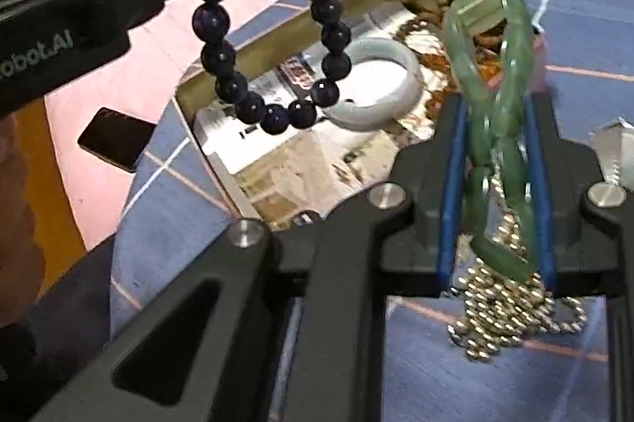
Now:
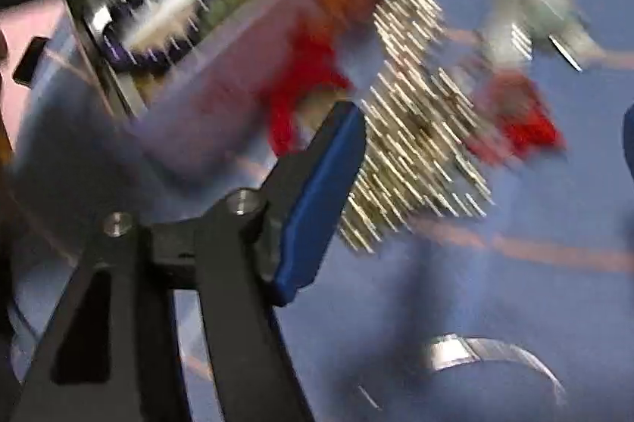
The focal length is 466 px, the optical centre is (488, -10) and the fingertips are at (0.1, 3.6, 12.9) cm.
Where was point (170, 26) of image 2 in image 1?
[283, 157]
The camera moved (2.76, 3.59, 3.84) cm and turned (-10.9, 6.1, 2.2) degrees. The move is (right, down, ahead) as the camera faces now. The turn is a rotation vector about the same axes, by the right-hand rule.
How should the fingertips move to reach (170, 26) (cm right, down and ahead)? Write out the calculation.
Same point in image 1: (283, 157)
Lens distortion: too large to triangulate
Depth ≈ 21.2 cm
Right of the camera ≈ -17.5 cm
Down from the camera ≈ 1.9 cm
Offset = (right, down, depth) - fingertips = (-17.5, 1.9, 21.2) - (0.1, 3.6, 12.9) = (-17.6, -1.7, 8.3) cm
Is that point where the fingertips would close? no
